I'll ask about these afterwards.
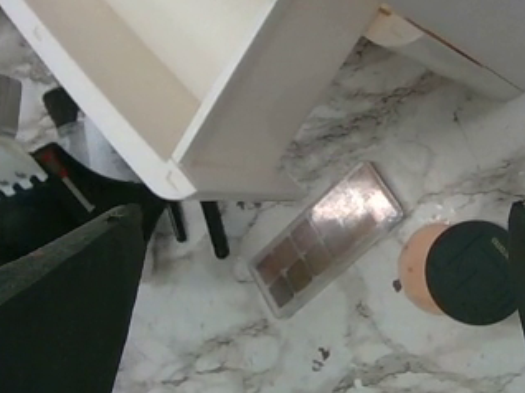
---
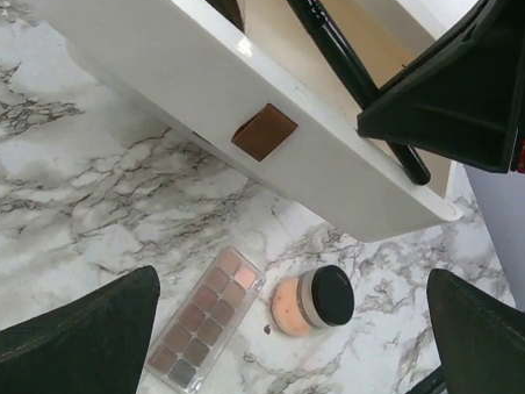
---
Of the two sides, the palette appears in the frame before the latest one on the right.
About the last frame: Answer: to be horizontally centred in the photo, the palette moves right.
